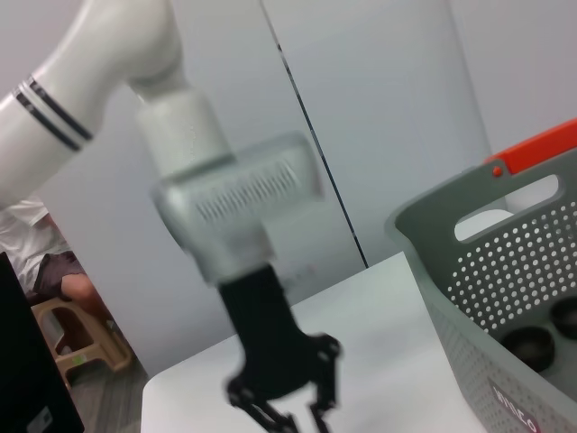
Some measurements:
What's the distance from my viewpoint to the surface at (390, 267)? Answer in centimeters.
It's roughly 78.7 centimeters from the lens.
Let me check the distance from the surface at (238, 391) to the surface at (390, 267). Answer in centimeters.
About 40.5 centimeters.
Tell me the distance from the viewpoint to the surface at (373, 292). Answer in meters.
Maybe 0.745 meters.
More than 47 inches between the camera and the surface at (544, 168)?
No.
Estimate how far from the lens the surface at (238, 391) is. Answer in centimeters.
The surface at (238, 391) sits about 43.3 centimeters away.
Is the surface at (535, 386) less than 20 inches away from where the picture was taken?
Yes.
